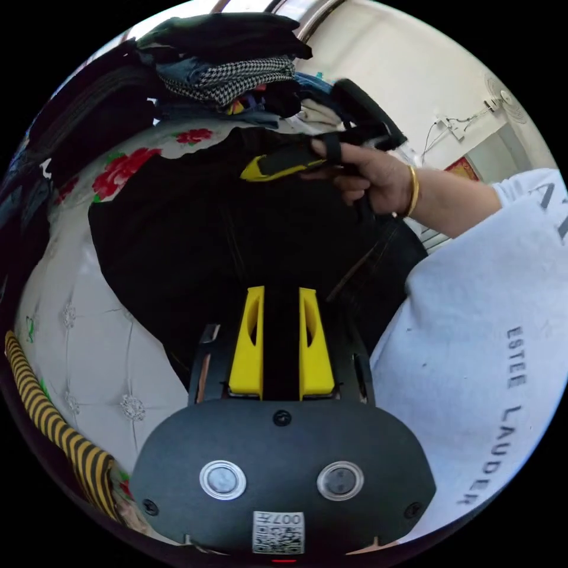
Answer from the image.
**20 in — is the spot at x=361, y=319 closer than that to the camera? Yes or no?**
Yes

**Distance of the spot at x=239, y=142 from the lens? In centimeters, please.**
Approximately 26.3 cm

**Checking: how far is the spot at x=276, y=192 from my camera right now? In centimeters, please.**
Approximately 27.1 cm

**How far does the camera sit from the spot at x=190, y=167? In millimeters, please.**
Approximately 214 mm

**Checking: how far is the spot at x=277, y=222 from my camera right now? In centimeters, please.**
Approximately 25.6 cm

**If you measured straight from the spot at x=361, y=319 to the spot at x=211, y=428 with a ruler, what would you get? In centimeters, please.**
Approximately 26.3 cm

